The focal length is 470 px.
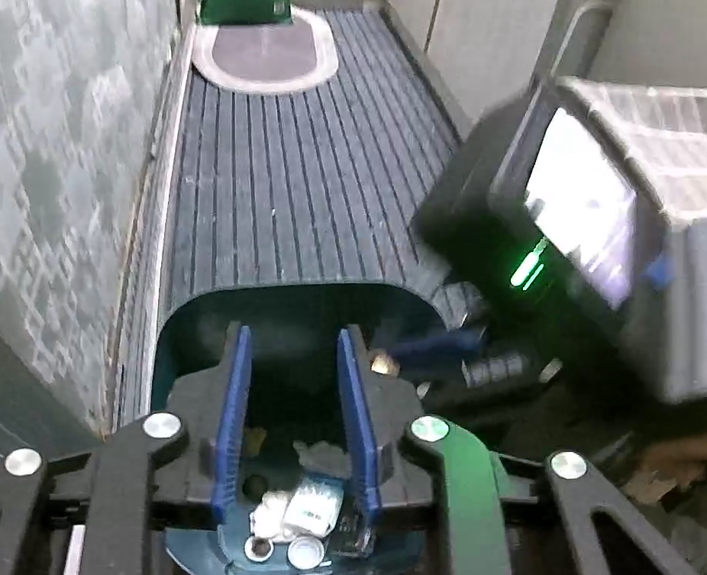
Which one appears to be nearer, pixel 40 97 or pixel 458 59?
pixel 40 97

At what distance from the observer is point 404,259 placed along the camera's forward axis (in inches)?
30.46

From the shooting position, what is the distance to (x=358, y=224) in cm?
79.8

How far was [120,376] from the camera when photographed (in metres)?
0.449

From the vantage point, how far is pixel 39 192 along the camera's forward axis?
0.261 m

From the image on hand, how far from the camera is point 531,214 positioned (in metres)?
0.099

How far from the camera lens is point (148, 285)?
57.7 centimetres

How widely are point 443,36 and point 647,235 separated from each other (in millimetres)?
1024

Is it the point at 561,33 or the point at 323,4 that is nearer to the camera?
the point at 561,33

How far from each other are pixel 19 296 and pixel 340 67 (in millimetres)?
1056

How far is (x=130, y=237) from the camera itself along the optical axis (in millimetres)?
533

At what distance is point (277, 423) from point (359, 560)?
0.195 meters

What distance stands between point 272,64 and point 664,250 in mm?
1133

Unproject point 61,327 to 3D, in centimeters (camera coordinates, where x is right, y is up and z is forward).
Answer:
(-21.9, -3.7, 30.7)

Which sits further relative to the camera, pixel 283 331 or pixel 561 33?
pixel 561 33

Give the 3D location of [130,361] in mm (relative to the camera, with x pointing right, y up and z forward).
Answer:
(-248, -91, 485)

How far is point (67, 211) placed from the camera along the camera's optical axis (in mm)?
318

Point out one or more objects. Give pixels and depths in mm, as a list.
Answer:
- crumpled white packet [314,504]: 496 mm
- small round white cap [305,554]: 478 mm
